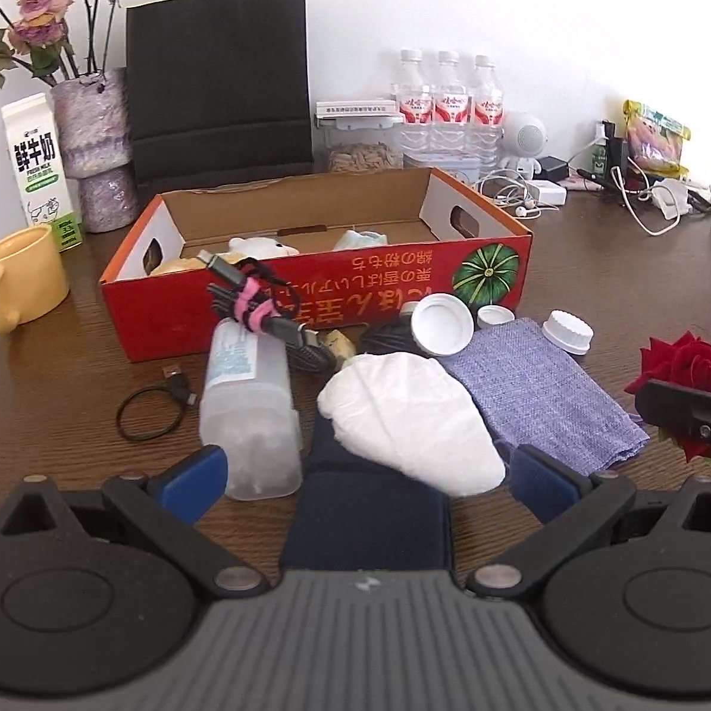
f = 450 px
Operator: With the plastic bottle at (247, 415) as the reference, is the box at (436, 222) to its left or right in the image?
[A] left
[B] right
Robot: [B]
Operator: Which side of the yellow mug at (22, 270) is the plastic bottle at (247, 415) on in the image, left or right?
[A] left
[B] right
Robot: [B]
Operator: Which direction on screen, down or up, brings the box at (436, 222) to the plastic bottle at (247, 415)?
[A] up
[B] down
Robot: [B]
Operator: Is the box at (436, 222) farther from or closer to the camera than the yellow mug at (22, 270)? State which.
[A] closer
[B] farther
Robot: [B]
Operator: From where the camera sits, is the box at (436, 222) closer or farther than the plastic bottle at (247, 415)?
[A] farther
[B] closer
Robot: [A]
